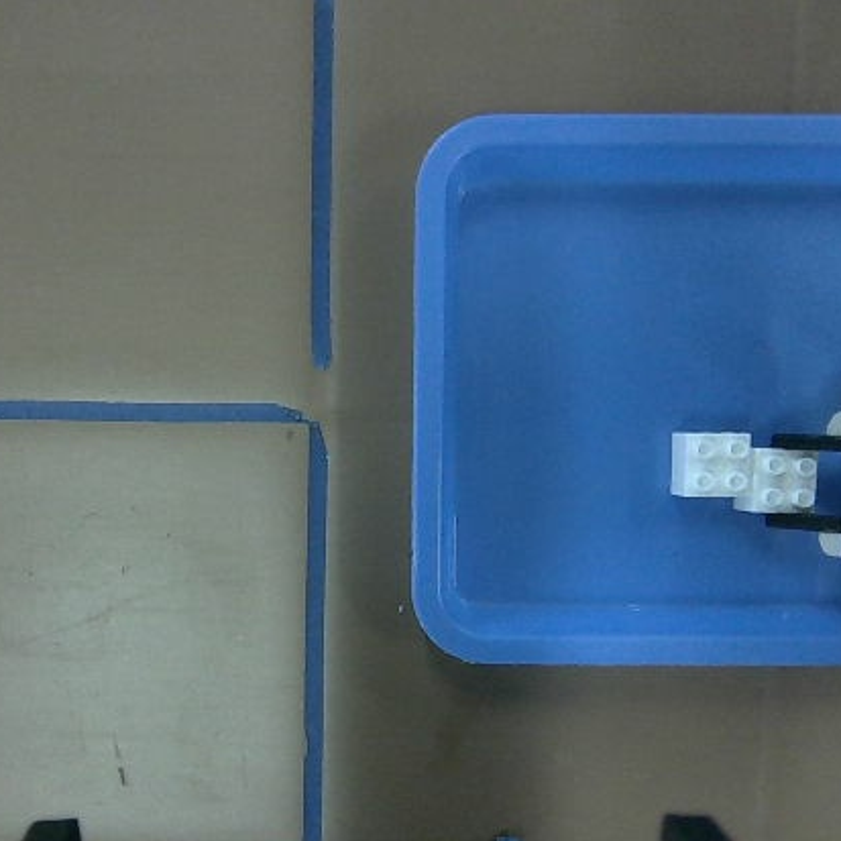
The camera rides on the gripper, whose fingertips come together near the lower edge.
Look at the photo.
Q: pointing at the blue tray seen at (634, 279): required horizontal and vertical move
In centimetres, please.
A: 15.6 right; 12.7 up
